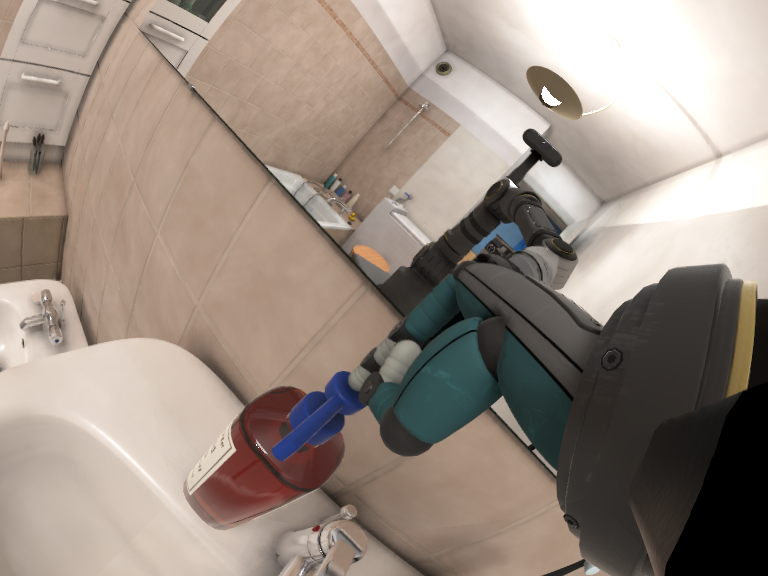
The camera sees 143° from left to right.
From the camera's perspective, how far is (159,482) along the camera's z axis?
0.19 meters

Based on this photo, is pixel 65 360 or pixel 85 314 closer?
pixel 65 360

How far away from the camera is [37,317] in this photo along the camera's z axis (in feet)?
1.32

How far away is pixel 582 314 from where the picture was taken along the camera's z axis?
0.06 meters

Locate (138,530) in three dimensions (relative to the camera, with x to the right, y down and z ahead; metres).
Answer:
(-0.263, 0.259, 0.179)

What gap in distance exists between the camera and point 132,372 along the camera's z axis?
248 millimetres

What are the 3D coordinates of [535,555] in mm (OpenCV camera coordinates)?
(182, 321, 238)

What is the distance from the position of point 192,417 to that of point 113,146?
2.006ft

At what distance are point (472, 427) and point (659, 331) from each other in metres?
0.25

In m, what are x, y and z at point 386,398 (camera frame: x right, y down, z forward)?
(0.001, 0.038, 0.102)

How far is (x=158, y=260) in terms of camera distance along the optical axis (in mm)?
382

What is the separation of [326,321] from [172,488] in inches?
9.14

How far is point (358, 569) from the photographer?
25.0cm

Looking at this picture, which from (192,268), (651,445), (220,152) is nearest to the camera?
(651,445)

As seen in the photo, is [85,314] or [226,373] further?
[85,314]

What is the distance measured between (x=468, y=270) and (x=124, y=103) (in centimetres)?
78.2

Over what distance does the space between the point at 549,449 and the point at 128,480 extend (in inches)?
13.50

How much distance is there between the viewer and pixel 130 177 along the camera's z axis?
0.41 metres

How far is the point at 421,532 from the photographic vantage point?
28.4cm

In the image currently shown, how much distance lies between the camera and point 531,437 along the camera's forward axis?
5.7cm

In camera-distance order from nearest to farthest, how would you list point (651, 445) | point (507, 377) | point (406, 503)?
point (651, 445) < point (507, 377) < point (406, 503)

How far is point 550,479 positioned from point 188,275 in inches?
19.13

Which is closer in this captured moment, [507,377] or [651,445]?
[651,445]
